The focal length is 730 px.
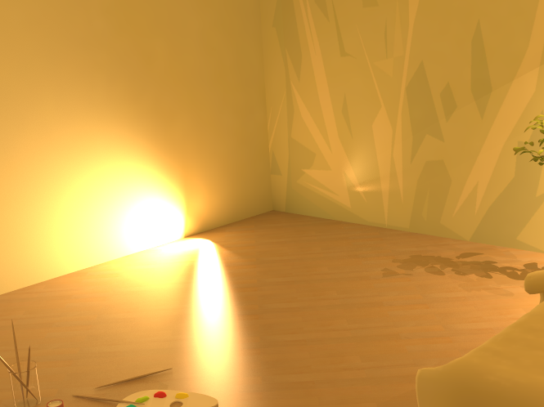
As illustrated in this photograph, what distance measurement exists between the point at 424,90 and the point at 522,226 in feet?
3.23

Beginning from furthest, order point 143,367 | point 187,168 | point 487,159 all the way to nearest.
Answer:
point 187,168 > point 487,159 > point 143,367

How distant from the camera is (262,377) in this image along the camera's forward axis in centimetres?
281

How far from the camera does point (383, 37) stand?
4538 mm

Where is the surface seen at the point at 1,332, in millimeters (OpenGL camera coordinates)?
(-1297, -617, -3411)

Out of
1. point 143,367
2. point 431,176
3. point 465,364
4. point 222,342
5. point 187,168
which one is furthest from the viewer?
point 187,168

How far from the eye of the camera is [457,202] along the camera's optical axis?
4.42 meters

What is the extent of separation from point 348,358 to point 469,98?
6.45 ft

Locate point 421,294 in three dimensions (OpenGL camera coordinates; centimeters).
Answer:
(73, -45, -360)

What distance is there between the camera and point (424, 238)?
179 inches

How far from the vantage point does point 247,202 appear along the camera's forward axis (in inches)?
209

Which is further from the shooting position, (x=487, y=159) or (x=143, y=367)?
(x=487, y=159)

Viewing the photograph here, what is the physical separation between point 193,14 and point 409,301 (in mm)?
2408

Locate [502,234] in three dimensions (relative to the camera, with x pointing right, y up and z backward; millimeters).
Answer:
(1333, -183, -4266)

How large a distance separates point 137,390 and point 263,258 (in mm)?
1678

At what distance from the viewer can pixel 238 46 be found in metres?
5.06

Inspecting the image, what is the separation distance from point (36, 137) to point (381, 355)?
2.28 m

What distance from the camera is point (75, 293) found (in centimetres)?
389

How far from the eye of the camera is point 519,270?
3867mm

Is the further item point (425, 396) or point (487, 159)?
point (487, 159)

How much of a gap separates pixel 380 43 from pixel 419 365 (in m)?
2.37

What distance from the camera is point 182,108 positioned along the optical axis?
4751mm
